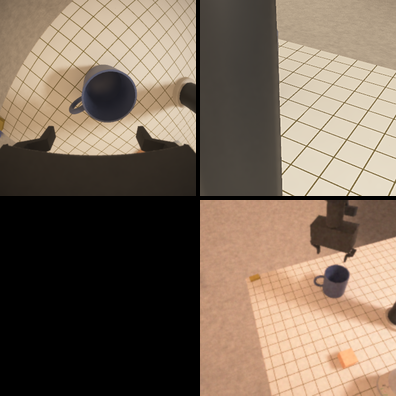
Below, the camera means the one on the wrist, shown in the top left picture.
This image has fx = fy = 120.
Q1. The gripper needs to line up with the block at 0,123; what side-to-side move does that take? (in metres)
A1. 0.28 m to the left to line up with the block at 0,123.

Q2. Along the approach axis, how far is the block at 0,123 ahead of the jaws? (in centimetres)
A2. Still 14 cm.

